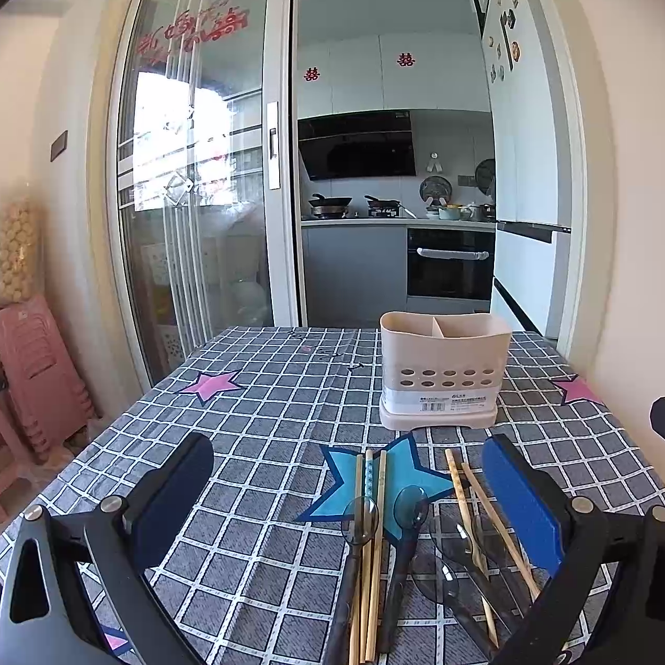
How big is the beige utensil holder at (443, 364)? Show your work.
True size ≈ 13.8 cm
Opposite edges: (445, 315), (445, 425)
Size in the image = 425 - 315 = 110 px
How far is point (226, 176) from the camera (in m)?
0.70
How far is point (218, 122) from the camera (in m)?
0.64
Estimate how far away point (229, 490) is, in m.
0.30
